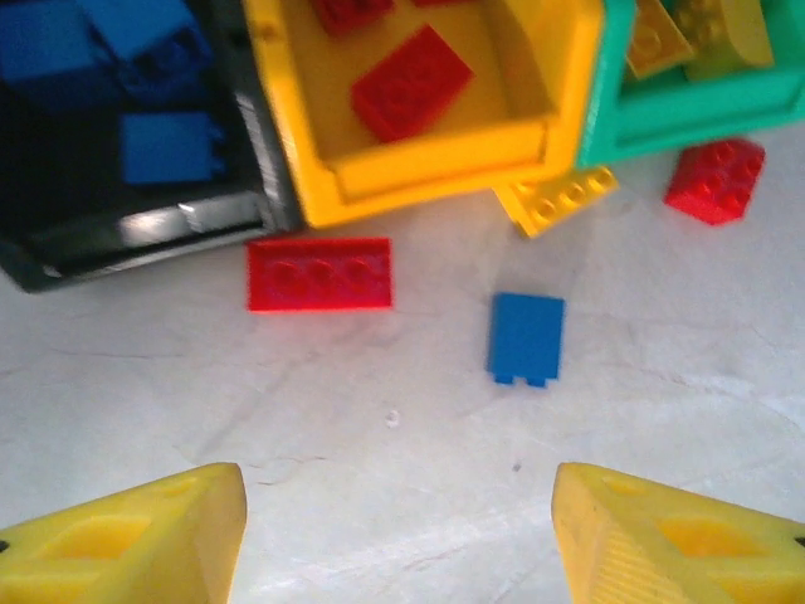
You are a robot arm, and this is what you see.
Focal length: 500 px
Input: The blue brick located at x=526, y=339 is where the red flat brick located at x=320, y=274 has to end up. Which way does it move, left or right?
Options: left | right
Output: right
Input: Imagine someone sliding the yellow brick located at x=556, y=198 over to the red flat brick located at x=320, y=274. Right or left, in the image?
Options: left | right
Output: left
Input: is the blue brick located at x=526, y=339 down or up from the yellow-orange bin located at x=428, y=170 in the frame
Options: up | down
Output: down
Input: I need the yellow-orange bin located at x=428, y=170 at the yellow brick located at x=556, y=198. Do I move it left or right in the picture?
Options: right | left
Output: right
Input: Down or up in the picture: which way must the red flat brick located at x=320, y=274 go to end up at the yellow-orange bin located at x=428, y=170?
Options: up | down
Output: up
